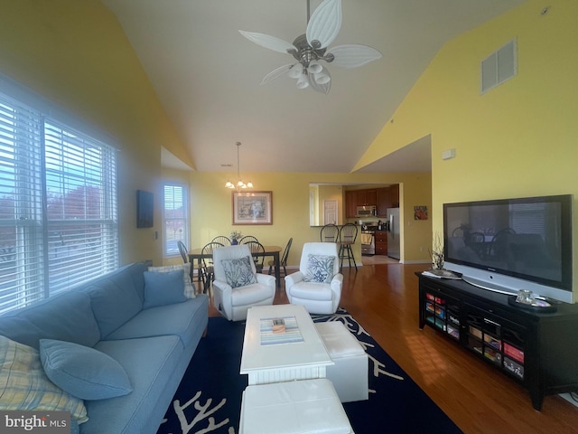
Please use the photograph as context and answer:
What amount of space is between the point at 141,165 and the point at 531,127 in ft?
13.6

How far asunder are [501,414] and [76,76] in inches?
161

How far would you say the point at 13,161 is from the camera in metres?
1.47

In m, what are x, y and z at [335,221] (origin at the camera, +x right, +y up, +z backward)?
(1.66, -0.18, -8.23)

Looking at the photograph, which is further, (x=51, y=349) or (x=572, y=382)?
(x=572, y=382)

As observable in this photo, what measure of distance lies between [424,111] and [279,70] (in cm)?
232

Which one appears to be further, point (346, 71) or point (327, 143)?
point (327, 143)

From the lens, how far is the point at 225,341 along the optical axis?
2.46m

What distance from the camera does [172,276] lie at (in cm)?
239

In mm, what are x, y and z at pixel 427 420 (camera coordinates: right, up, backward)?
(891, -1309, -1481)

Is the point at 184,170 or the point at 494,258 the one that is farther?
the point at 184,170

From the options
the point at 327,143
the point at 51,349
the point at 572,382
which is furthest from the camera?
the point at 327,143

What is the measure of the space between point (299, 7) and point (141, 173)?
8.66 feet

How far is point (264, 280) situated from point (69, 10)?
3.16 m

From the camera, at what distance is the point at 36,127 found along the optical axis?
164 centimetres

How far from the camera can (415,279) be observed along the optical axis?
4.54 m

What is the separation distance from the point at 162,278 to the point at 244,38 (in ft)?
9.28

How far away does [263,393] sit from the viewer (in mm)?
1193

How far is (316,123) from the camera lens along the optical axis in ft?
13.7

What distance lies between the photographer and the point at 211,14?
2.37 meters

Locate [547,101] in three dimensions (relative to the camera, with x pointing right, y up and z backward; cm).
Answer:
(208, 93, -185)

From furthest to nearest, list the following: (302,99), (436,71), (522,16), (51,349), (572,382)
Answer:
(302,99) → (436,71) → (522,16) → (572,382) → (51,349)

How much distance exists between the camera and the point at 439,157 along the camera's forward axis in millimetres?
3002
